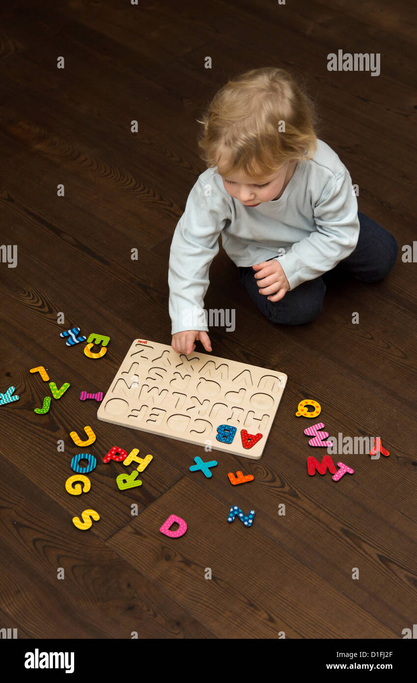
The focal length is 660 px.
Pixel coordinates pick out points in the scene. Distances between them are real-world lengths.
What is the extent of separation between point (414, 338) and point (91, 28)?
4.48 ft

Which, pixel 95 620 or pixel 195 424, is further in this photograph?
pixel 195 424

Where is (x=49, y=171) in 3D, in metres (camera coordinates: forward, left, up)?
(1.54, 0.37, 0.40)

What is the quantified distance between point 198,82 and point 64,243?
67 centimetres

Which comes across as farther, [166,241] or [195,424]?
[166,241]

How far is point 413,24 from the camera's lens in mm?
1948

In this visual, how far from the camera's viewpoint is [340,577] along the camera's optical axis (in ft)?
3.07

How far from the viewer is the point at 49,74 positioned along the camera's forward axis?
1.79 m

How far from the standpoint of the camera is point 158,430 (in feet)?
3.53

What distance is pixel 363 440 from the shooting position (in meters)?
1.08

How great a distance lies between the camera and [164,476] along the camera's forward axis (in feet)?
3.41

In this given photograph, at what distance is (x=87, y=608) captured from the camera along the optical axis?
0.91 metres

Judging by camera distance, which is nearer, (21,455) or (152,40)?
(21,455)

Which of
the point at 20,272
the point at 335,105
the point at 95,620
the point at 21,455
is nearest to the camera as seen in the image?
the point at 95,620

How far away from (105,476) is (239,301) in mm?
441

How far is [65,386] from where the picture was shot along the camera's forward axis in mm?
1148

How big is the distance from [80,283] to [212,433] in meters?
0.45

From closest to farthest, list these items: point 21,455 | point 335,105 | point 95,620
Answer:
1. point 95,620
2. point 21,455
3. point 335,105

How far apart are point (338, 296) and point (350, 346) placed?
126 millimetres

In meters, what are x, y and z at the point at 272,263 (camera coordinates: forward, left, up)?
(1.13, -0.11, 0.13)

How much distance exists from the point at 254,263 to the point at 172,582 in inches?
22.7

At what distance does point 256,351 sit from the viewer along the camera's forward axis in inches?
47.3

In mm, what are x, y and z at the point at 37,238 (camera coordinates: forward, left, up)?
(1402, 363, 218)
